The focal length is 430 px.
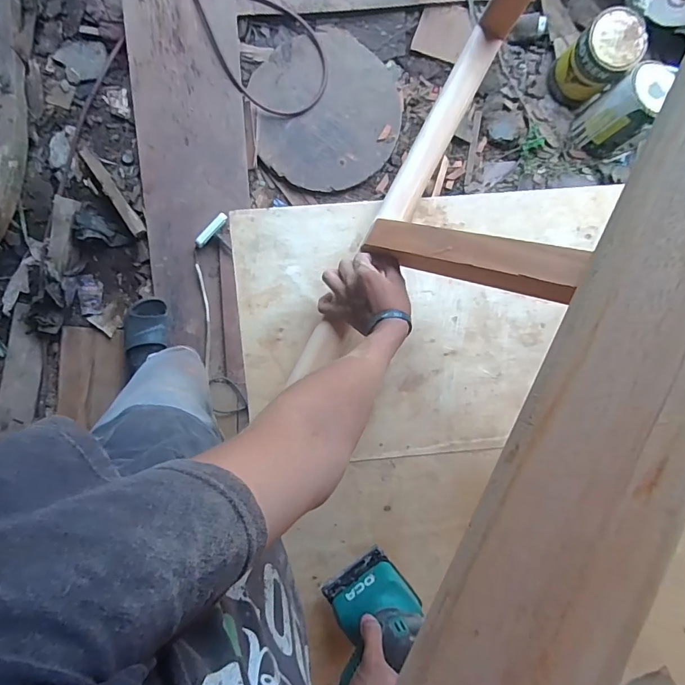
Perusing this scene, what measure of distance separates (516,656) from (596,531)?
0.04 metres

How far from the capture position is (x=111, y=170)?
121.9 cm

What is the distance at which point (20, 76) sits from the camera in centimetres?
113.4

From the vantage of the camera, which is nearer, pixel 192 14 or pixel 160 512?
pixel 160 512

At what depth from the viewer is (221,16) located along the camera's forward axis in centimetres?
121.9

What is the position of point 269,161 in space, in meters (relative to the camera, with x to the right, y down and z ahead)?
(-0.223, -0.541, 1.300)

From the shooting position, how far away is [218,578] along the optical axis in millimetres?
179

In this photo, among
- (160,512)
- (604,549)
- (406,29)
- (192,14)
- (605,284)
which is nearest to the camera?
(604,549)

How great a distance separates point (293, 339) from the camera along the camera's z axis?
619 mm

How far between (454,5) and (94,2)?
3.382 feet

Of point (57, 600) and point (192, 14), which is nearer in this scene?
point (57, 600)

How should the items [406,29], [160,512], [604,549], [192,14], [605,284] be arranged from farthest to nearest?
[406,29], [192,14], [160,512], [605,284], [604,549]

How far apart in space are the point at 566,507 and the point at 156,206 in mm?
1352

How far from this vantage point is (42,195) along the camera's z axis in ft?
4.01

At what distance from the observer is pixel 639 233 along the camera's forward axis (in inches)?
5.23

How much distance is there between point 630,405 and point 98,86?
1.51 m

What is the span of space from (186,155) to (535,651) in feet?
4.53

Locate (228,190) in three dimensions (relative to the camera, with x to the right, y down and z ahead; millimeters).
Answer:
(-352, -458, 1305)

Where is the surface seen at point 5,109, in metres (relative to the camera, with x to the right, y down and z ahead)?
(-0.891, -0.612, 1.109)

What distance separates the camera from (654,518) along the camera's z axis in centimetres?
10.7

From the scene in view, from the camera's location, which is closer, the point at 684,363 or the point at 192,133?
the point at 684,363

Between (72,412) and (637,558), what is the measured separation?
1472 mm

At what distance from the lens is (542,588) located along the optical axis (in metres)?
0.11
